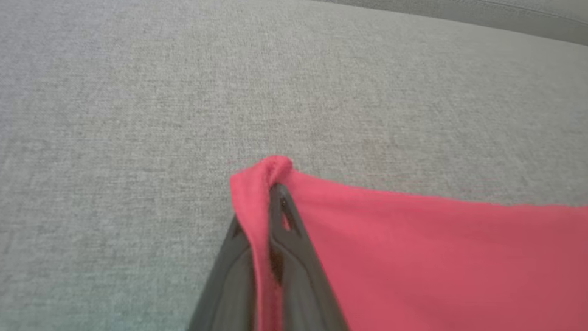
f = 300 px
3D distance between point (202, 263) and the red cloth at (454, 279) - 9.8 cm
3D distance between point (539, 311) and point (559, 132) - 13.0 cm
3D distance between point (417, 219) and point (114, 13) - 21.0 cm
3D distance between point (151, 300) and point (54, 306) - 3.1 cm
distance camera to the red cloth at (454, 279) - 12.1 cm
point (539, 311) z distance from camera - 11.9 cm
